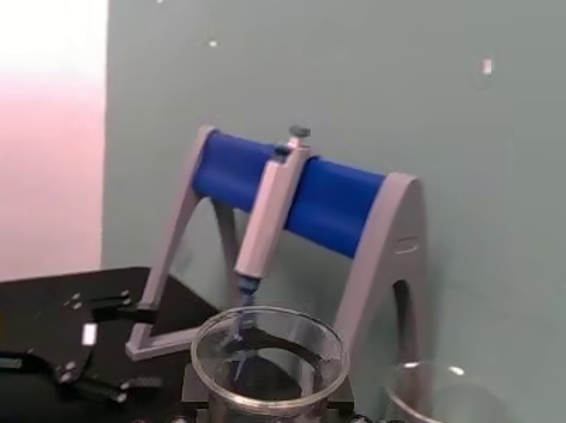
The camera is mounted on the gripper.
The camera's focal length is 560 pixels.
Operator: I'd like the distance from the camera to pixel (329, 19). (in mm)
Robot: Estimated at 585mm.
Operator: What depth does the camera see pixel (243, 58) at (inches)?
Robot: Somewhere near 27.9in.
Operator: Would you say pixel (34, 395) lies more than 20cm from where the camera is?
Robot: yes
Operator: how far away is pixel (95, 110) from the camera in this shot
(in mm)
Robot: 1058mm from the camera.
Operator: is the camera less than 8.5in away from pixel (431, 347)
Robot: no
